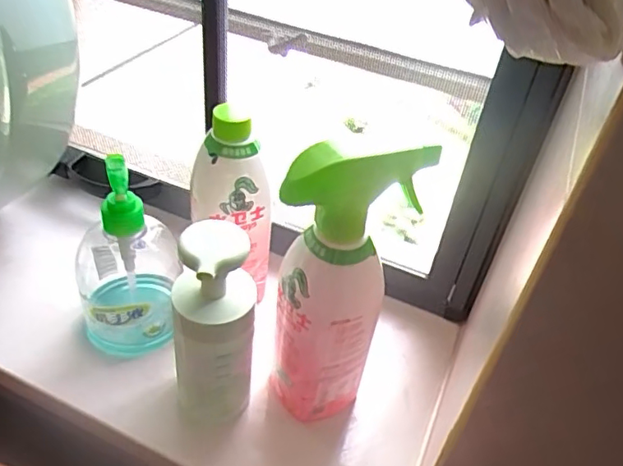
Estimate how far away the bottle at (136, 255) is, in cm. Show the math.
Edge pixels: (123, 157), (95, 347)
Actual size ≈ 15.5 cm
Size in the image = √((123 - 95)² + (347 - 157)²) = 192 px
Focal length ≈ 560 px
Depth = focal length × actual size / size in the image = 560 × 15.5 / 192 = 45.2 cm
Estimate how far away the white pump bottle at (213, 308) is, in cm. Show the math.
Edge pixels: (213, 219), (213, 421)
Actual size ≈ 14.1 cm
Size in the image = 421 - 219 = 202 px
Depth = focal length × actual size / size in the image = 560 × 14.1 / 202 = 39.1 cm
